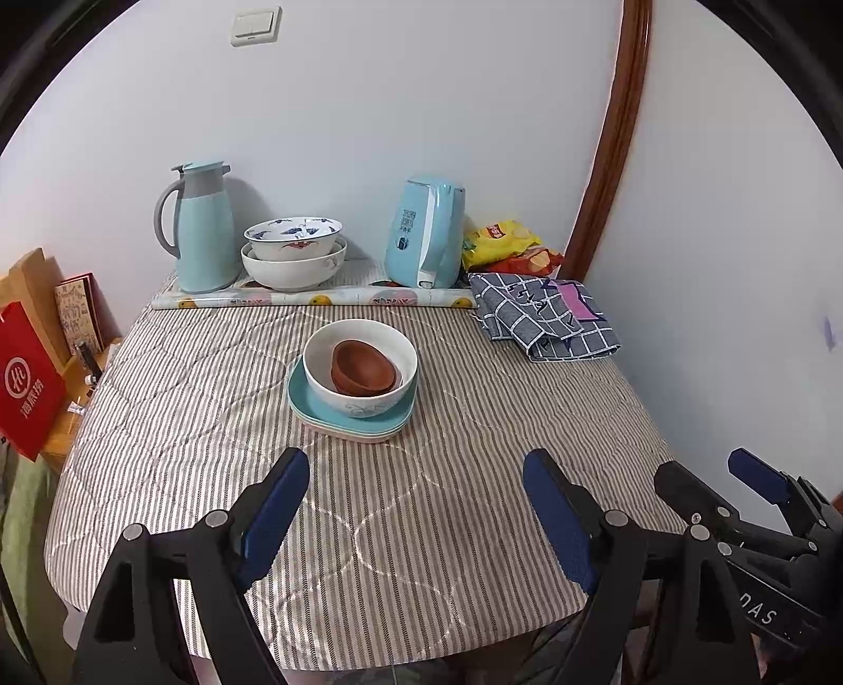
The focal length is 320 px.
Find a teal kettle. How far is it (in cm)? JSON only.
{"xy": [426, 232], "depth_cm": 51.3}
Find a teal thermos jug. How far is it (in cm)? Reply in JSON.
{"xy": [203, 226], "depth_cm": 42.9}
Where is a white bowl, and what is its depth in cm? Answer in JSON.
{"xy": [358, 395], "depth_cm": 32.3}
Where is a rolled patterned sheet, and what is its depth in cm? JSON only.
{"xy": [316, 300], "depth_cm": 50.8}
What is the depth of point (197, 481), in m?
0.267
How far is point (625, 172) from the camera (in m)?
0.553
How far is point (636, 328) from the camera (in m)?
0.611
